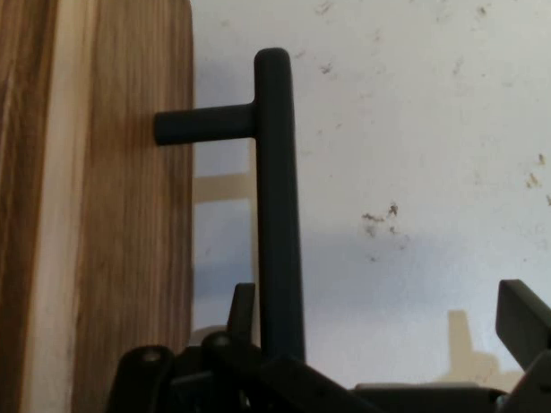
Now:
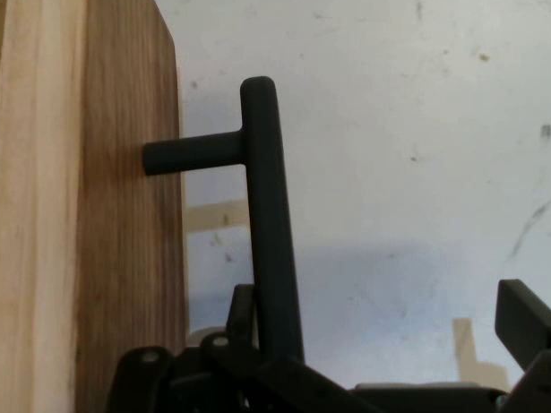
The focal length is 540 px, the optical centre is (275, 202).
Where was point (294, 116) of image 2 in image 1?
out of view
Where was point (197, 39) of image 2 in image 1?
out of view
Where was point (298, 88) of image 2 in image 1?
out of view
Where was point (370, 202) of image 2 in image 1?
out of view
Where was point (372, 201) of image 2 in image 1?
out of view
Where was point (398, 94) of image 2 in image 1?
out of view
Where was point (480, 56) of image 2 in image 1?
out of view
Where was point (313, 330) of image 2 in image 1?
out of view
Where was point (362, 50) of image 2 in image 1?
out of view
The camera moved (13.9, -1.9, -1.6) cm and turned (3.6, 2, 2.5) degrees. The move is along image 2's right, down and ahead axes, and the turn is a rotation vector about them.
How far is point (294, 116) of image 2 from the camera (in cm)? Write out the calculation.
In image 1: out of view, so can't triangulate
Depth by eye: about 29.1 cm
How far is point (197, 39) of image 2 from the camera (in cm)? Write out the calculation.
In image 1: out of view, so can't triangulate
Depth by eye: about 32.0 cm
